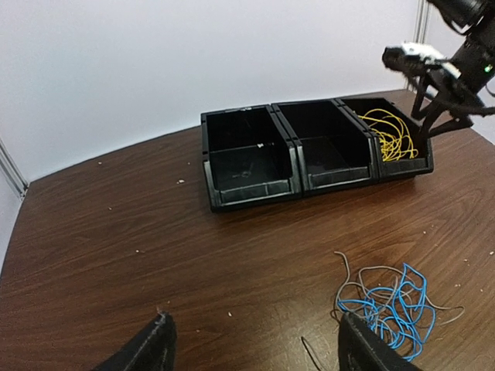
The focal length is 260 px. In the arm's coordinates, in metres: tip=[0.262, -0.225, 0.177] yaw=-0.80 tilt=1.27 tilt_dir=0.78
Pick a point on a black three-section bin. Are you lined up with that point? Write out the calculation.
Black three-section bin: pixel (261, 158)
Where the gripper would land if it went straight down: below the image
Gap right in the image ≈ 0.005 m
Gap up in the image ≈ 0.338 m
Image right, in the arm's axes = (cos(yaw), sin(yaw)) = (cos(-0.80), sin(-0.80)) = (0.697, -0.717)
Image up, in the arm's axes = (-sin(yaw), cos(yaw)) = (0.717, 0.697)
Move = gap right × image right + gap up × image up = 0.005 × (0.697, -0.717) + 0.338 × (0.717, 0.697) = (0.246, 0.232) m
Target = tip + move = (0.262, -0.225) + (0.246, 0.232) = (0.508, 0.007) m
Length of the move = √(0.246² + 0.232²) = 0.338 m
Lined up (within 0.02 m)? 0.338 ≥ 0.02, so no
